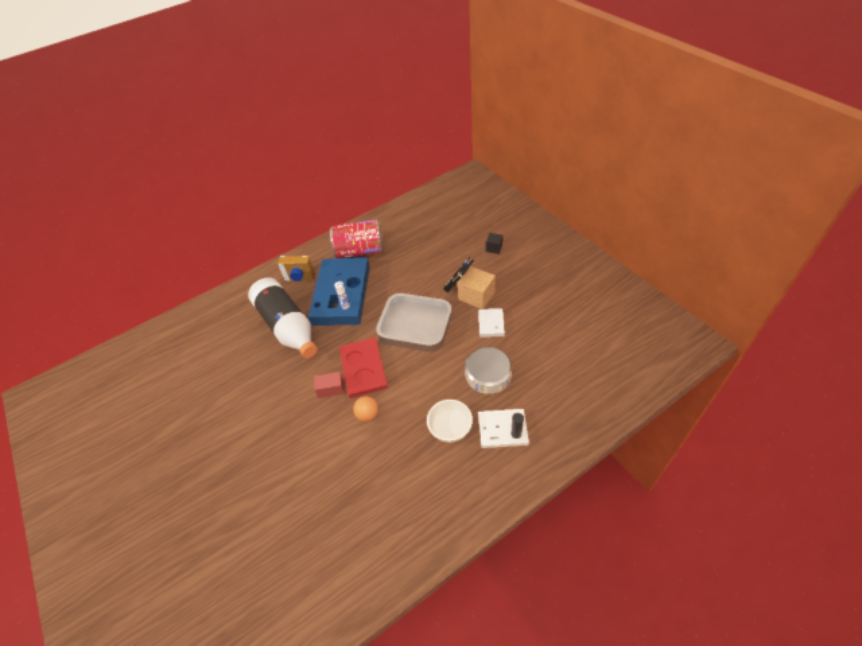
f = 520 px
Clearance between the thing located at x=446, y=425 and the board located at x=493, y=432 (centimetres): 1.4
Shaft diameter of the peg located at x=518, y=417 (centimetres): 1.9
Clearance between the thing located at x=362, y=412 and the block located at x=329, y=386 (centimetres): 4.4
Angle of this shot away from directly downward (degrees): 39
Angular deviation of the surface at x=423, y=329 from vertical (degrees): 90
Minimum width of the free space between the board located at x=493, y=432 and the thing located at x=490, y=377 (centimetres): 3.7
